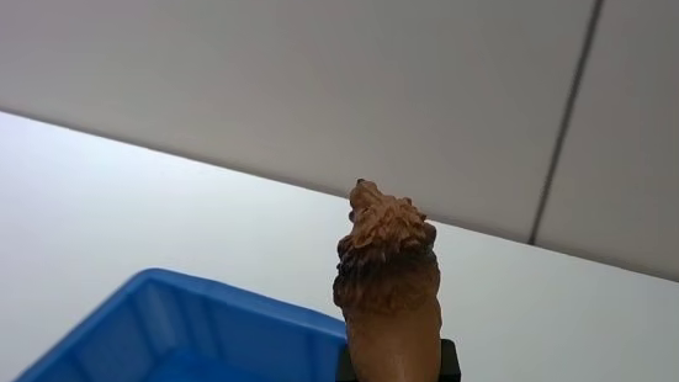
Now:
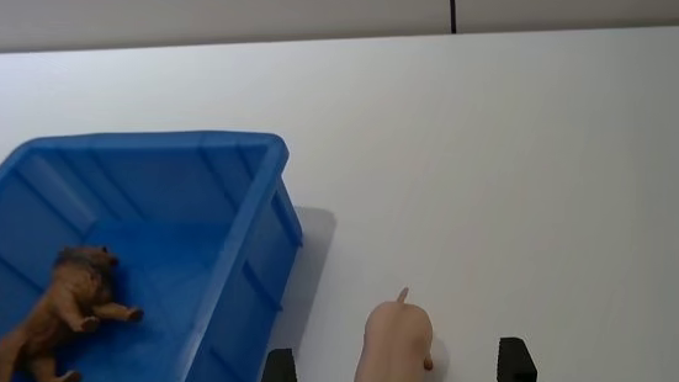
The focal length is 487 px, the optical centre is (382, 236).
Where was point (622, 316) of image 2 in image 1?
out of view
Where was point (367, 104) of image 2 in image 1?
[446, 295]
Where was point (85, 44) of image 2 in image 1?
[195, 152]
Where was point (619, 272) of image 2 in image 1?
out of view
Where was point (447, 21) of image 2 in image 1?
[528, 231]
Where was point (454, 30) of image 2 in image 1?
[532, 241]
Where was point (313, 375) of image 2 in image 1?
out of view
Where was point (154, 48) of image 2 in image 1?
[256, 176]
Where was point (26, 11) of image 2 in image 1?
[156, 114]
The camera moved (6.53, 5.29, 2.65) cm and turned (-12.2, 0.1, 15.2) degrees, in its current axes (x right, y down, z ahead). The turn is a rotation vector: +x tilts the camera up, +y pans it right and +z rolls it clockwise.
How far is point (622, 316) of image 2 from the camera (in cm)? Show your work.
In image 1: out of view, so can't triangulate
Estimated depth ≈ 24.5 cm
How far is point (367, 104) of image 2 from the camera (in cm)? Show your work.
In image 1: (446, 295)
Lens distortion: small
Corrected for the turn = (446, 295) rotated by (12.2, -0.1, -15.2) degrees = (445, 173)
Shift in x = 445 − 367 = 78 px
Pixels from centre = 445 − 382 = 63 px
Depth = (focal length × move right − pixels from centre × move ahead) ÷ shift = (487 × 6.53 − 63 × 2.65) ÷ 78 = (3180.11 − 166.95) ÷ 78 = 3013.16 ÷ 78 = 38.6 cm
